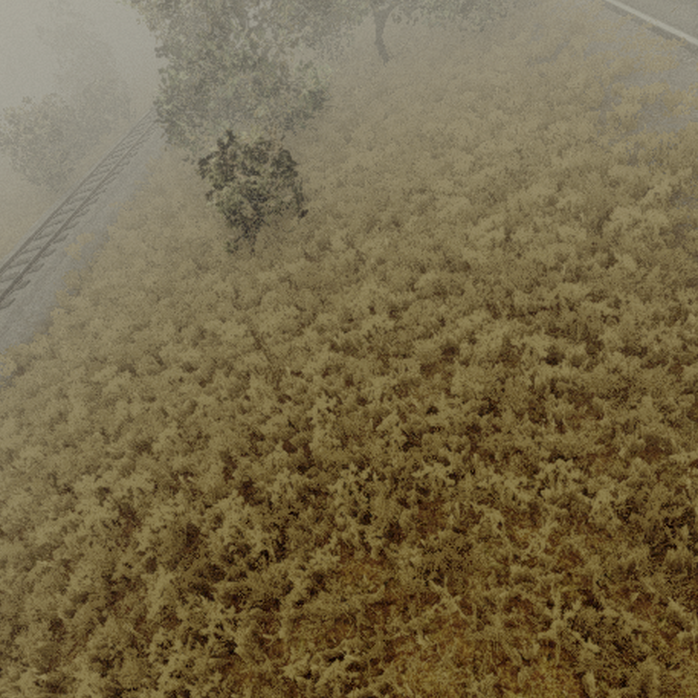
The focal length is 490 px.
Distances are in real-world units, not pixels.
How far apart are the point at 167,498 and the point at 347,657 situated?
370 cm

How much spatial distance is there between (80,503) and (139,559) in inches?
82.1

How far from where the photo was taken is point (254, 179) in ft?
41.0

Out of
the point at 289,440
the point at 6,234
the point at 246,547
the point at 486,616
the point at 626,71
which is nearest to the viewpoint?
the point at 486,616

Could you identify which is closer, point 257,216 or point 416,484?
point 416,484

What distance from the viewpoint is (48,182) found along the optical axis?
79.0 ft

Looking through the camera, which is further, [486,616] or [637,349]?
[637,349]

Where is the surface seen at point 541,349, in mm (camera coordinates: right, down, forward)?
(2978, 3, 7611)

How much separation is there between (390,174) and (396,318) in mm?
6065

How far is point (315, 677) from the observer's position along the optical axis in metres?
5.57

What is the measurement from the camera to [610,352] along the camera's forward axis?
759cm

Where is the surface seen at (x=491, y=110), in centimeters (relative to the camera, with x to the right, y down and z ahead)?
(442, -742, 1548)

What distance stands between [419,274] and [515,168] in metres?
4.07

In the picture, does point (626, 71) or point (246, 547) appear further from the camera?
point (626, 71)

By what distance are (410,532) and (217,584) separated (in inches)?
107

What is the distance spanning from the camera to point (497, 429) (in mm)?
7431

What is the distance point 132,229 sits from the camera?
56.8ft

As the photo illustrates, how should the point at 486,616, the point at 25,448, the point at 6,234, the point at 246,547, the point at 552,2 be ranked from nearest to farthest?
the point at 486,616, the point at 246,547, the point at 25,448, the point at 552,2, the point at 6,234

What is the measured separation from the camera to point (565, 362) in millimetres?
7635

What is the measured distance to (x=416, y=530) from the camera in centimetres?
652

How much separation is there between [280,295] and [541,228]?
235 inches

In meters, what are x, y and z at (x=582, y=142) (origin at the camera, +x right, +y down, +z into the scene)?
(5.78, -5.10, 12.30)

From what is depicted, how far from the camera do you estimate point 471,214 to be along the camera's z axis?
11691mm
